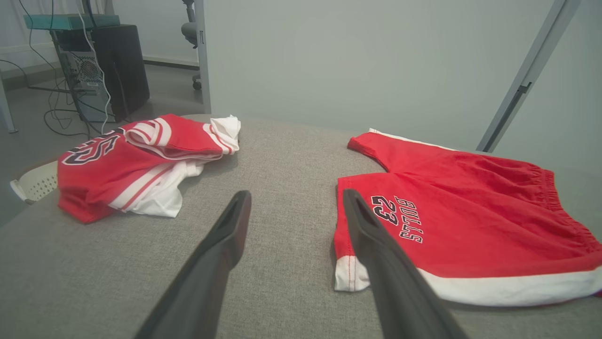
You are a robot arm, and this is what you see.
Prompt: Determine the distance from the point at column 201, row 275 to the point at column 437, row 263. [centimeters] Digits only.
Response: 23

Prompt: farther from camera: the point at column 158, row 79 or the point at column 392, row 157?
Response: point at column 158, row 79

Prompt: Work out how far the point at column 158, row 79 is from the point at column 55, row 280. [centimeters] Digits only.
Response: 222

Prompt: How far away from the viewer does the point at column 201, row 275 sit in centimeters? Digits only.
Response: 7

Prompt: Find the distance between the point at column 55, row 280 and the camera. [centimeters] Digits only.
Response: 18

